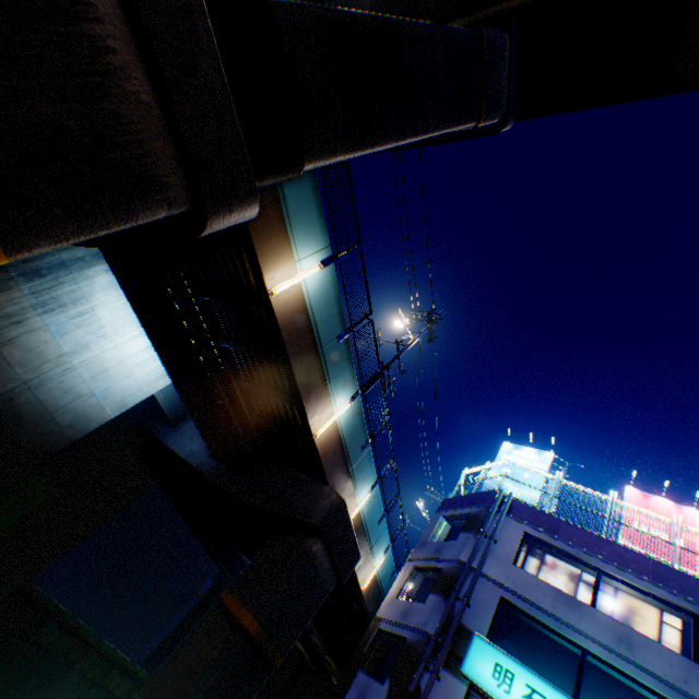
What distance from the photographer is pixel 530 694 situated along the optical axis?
10867mm

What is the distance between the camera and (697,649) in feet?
36.8

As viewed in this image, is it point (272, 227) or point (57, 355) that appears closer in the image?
point (272, 227)

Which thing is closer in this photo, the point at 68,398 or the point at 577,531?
the point at 68,398

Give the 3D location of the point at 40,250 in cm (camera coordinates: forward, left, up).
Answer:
(491, 433, 139)

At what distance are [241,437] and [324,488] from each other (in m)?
3.62

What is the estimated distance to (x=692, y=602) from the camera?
12133mm

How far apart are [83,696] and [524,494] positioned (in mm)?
25498

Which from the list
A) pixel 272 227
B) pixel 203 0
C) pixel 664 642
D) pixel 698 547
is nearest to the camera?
pixel 203 0

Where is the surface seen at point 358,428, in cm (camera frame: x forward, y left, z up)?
(1351, -36, -306)

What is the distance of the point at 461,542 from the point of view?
15.4 meters

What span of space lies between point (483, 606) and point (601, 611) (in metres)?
4.03

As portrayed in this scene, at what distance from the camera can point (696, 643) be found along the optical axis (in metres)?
11.3

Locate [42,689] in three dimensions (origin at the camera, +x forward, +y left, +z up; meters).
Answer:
(16.83, 14.80, -16.38)

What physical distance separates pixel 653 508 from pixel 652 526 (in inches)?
42.3

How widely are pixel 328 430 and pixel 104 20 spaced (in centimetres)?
1064

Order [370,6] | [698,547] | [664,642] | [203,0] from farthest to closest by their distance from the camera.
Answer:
[370,6]
[698,547]
[664,642]
[203,0]

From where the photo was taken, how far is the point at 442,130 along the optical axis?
12.7 m

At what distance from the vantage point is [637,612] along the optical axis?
12648 mm

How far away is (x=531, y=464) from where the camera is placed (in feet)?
63.5

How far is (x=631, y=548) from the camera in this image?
45.9 ft

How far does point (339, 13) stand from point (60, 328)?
43.8ft

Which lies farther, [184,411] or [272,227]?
[184,411]
